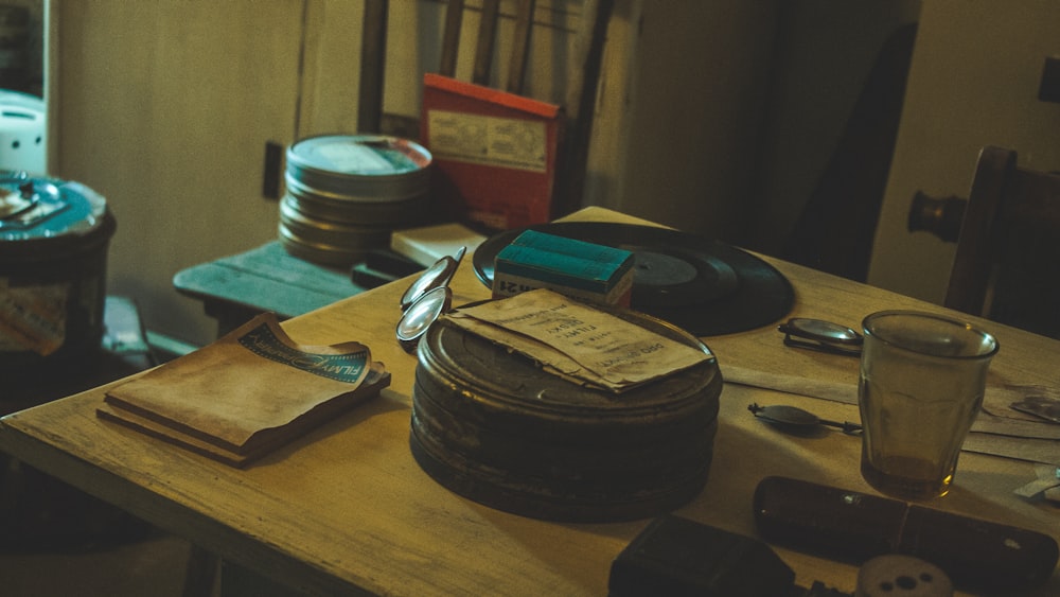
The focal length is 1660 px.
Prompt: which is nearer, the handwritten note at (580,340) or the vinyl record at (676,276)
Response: The handwritten note.

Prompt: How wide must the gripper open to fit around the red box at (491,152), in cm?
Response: 18.4cm.

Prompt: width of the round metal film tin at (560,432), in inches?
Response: 7.1in.

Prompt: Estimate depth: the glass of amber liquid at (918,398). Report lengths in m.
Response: 1.041m.

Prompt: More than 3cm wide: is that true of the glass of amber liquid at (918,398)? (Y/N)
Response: Y.

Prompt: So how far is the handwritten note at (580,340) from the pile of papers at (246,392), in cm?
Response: 22.1cm.

